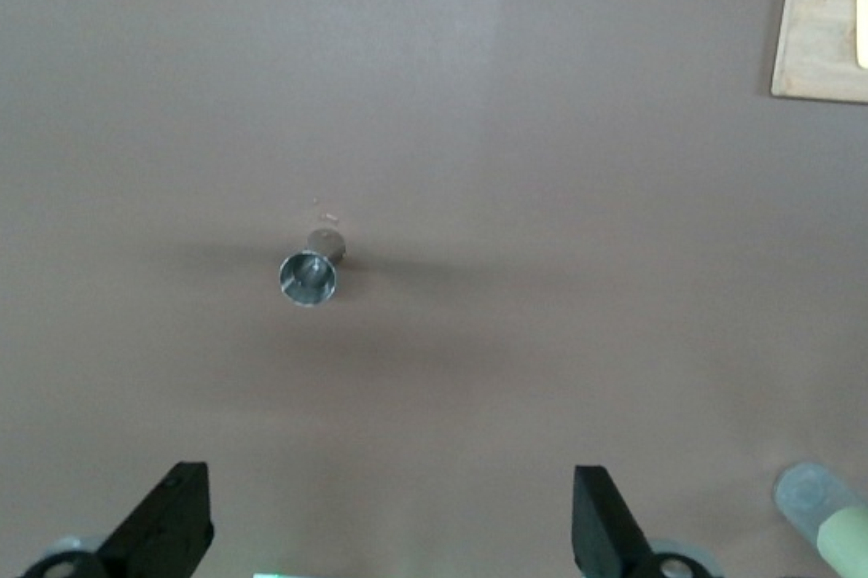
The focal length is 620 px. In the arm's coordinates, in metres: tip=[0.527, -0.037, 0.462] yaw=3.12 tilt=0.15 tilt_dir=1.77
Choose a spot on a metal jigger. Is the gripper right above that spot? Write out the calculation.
Metal jigger: at (306, 273)
Spot straight below the gripper: (407, 193)
Error right in the image ≈ -0.088 m
Error up in the image ≈ -0.052 m
Image right, in the arm's axes = (cos(yaw), sin(yaw)) = (cos(3.12), sin(3.12)) = (-1.000, 0.022)
Image up, in the arm's axes = (-sin(yaw), cos(yaw)) = (-0.022, -1.000)
Move = error right × image right + error up × image up = -0.088 × (-1.000, 0.022) + (-0.052) × (-0.022, -1.000) = (0.089, 0.050) m
Goal = tip + move = (0.527, -0.037) + (0.089, 0.050) = (0.616, 0.013) m
Distance to move = √(0.089² + 0.050²) = 0.102 m
Lined up (within 0.02 m)? 0.102 ≥ 0.02, so no
